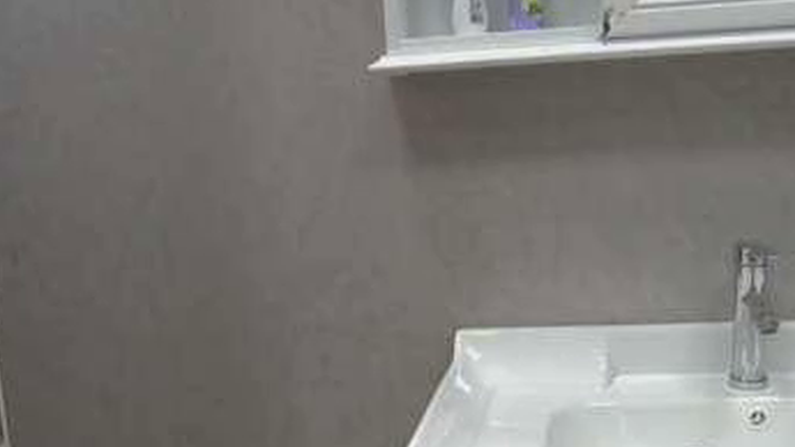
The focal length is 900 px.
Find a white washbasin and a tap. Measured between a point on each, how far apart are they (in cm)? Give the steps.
White washbasin: pixel (556, 425), depth ≈ 108.6 cm
Tap: pixel (756, 321), depth ≈ 112.9 cm
Offset in the image plane ≈ 28.5 cm
Depth offset = 112.9 - 108.6 = 4.3 cm
Straight-line distance = √(offset in the image plane² + depth offset²) = √(28.5² + 4.3²) = 28.8 cm
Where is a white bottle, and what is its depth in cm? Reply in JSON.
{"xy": [468, 8], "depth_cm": 115.0}
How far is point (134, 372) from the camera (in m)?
1.403
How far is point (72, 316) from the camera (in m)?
1.405
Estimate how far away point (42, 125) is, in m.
1.356
